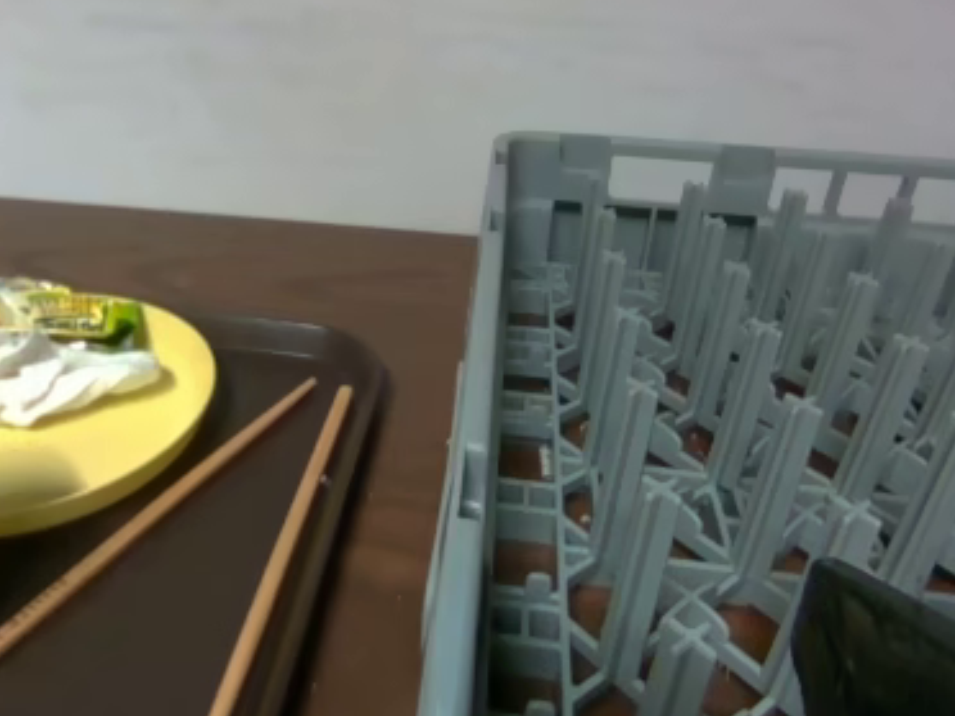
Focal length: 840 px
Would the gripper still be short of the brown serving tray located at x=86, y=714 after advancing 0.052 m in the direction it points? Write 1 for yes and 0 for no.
1

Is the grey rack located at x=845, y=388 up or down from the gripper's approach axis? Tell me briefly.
Shift down.

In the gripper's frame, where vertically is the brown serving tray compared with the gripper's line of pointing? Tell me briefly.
Approximately 0.152 m down.

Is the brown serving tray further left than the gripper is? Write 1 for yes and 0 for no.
1

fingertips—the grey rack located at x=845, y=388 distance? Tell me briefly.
0.375 m in a straight line.

